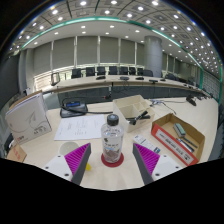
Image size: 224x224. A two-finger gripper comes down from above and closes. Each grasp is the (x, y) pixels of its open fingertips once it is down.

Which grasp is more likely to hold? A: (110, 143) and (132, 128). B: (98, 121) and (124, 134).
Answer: B

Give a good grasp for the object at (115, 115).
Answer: [[96, 127], [126, 126]]

